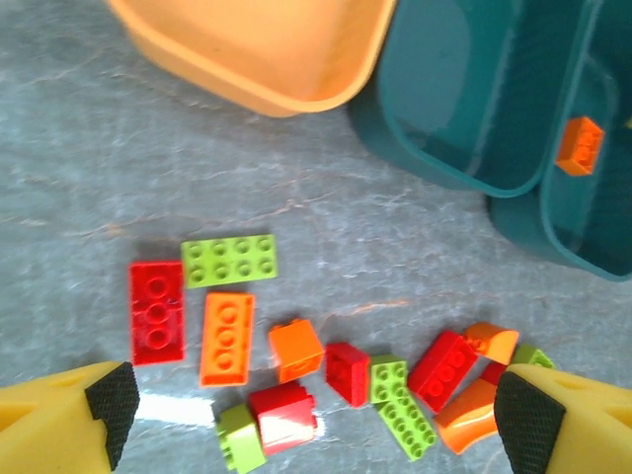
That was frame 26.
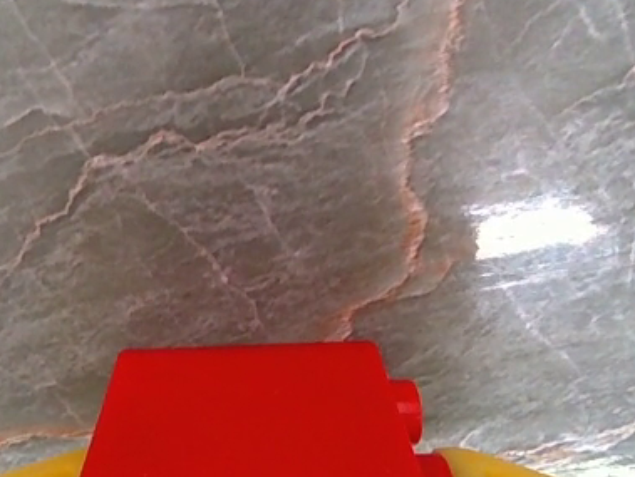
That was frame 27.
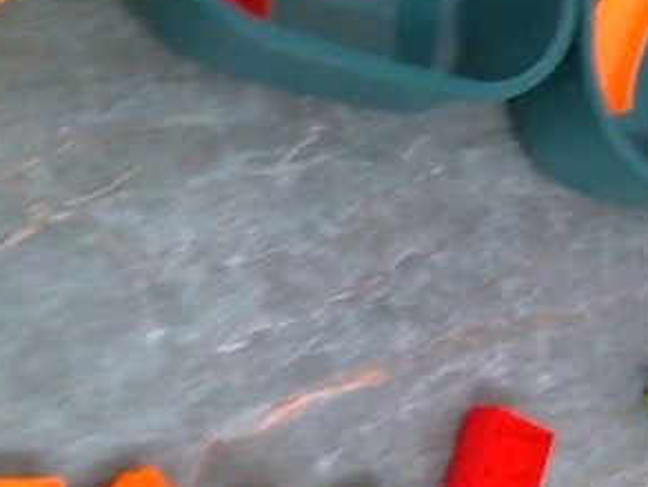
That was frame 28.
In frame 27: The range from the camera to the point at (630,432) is 11 centimeters.
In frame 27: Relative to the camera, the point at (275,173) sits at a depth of 9 centimeters.
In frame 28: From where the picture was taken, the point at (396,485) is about 34 centimeters away.
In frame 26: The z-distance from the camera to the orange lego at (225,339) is 27 centimeters.
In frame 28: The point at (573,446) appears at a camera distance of 38 centimeters.
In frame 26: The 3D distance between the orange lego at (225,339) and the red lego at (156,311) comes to 5 centimeters.
